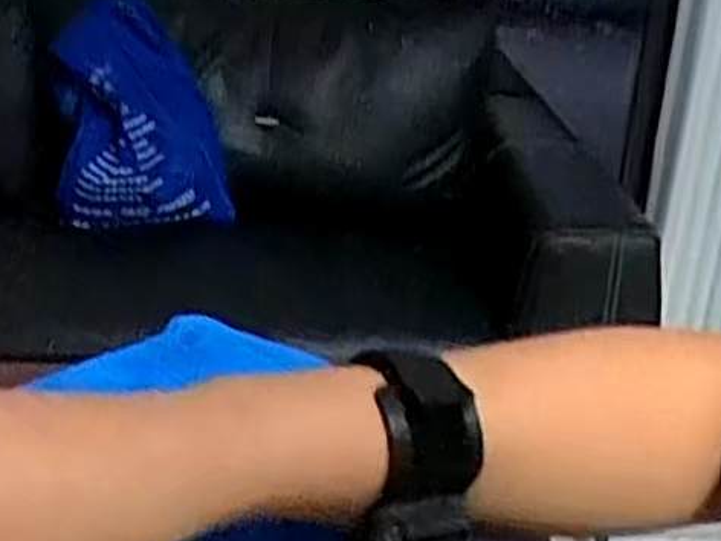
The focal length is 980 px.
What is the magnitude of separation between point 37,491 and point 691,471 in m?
0.234

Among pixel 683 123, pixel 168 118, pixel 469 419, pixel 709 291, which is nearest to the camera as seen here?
pixel 469 419

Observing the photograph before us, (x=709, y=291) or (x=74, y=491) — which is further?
(x=709, y=291)

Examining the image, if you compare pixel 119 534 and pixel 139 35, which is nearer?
pixel 119 534

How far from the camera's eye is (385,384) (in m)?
0.319

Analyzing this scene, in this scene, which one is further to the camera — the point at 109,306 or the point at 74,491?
the point at 109,306

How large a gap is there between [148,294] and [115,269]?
79 mm

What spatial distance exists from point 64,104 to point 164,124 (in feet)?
0.548

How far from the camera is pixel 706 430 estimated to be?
0.359 metres

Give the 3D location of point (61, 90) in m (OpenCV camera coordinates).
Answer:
(-0.490, -0.295, 1.582)

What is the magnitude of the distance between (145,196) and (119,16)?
11.72 inches

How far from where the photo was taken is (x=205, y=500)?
0.900ft

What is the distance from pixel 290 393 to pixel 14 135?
1.445 metres

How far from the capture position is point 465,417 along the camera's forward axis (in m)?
0.321

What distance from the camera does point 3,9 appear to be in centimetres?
154.5

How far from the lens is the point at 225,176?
1.657 metres

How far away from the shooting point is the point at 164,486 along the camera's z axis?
0.271 metres

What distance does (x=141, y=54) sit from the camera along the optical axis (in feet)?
5.193

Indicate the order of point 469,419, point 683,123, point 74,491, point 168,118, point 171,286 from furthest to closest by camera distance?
point 683,123, point 171,286, point 168,118, point 469,419, point 74,491

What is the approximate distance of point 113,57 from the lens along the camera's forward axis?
5.145ft

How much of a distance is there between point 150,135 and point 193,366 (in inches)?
47.34

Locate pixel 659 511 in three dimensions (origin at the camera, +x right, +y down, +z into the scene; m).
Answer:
(0.113, 0.091, 0.375)

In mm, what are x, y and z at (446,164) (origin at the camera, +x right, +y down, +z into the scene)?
(167, -207, 1909)
